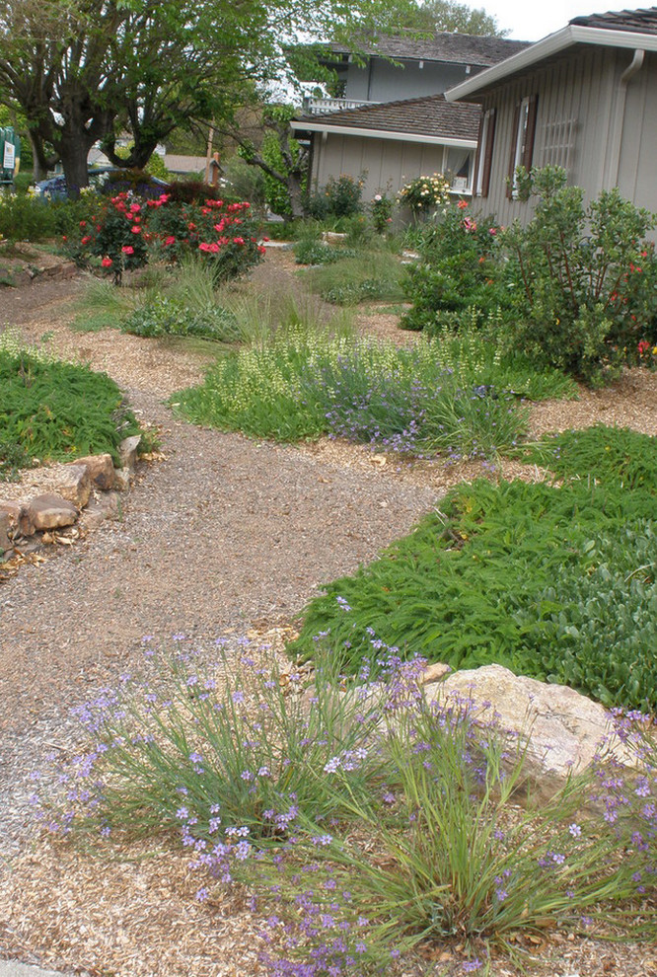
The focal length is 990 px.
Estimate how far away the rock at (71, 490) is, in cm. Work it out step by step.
Edges: (78, 465), (78, 510)
Real size ≈ 25.3 cm
Size in the image = 510 - 465 = 45 px
Distance = focal length × real size / size in the image = 990 × 25.3 / 45 = 556.6 cm
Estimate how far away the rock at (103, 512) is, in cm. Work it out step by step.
Edges: (114, 491), (88, 531)
Real size ≈ 27.1 cm
Size in the image = √((114 - 88)² + (531 - 491)²) = 48 px
Distance = focal length × real size / size in the image = 990 × 27.1 / 48 = 558.9 cm
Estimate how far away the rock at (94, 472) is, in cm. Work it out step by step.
Edges: (72, 463), (113, 463)
Real size ≈ 24.3 cm
Size in the image = 113 - 72 = 41 px
Distance = focal length × real size / size in the image = 990 × 24.3 / 41 = 586.8 cm
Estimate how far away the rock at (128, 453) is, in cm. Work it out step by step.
Edges: (132, 436), (124, 467)
Real size ≈ 20.6 cm
Size in the image = √((132 - 124)² + (467 - 436)²) = 32 px
Distance = focal length × real size / size in the image = 990 × 20.6 / 32 = 637.3 cm
